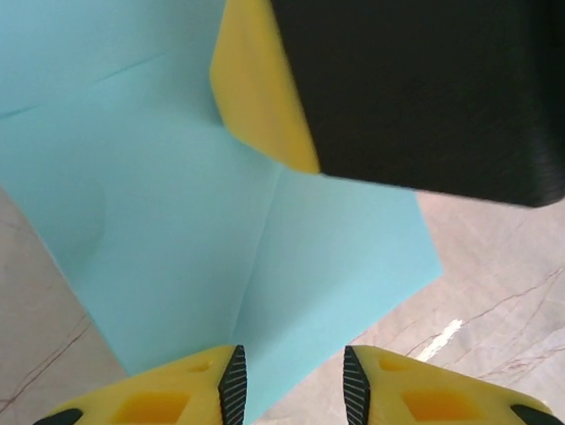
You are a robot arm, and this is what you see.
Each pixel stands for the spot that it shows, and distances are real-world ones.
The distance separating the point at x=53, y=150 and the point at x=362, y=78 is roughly 66 mm.
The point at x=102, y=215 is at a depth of 89 mm.
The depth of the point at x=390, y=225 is 123 mm.
